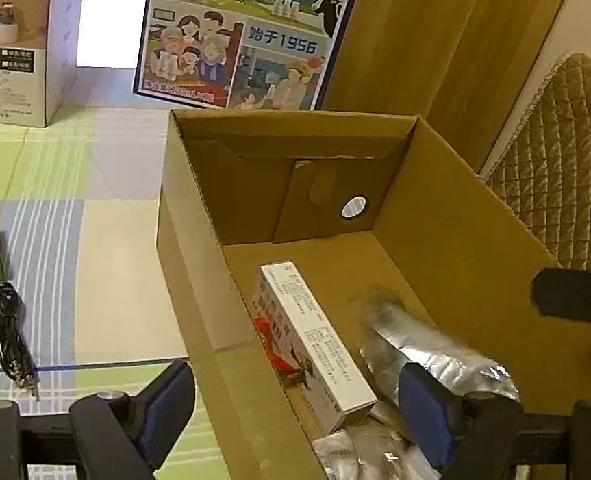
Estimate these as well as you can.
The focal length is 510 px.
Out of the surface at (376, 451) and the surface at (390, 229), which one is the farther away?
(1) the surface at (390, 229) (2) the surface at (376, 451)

1

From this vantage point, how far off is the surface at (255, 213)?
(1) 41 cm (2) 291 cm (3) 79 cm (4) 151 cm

1

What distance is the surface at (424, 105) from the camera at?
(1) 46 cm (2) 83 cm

2

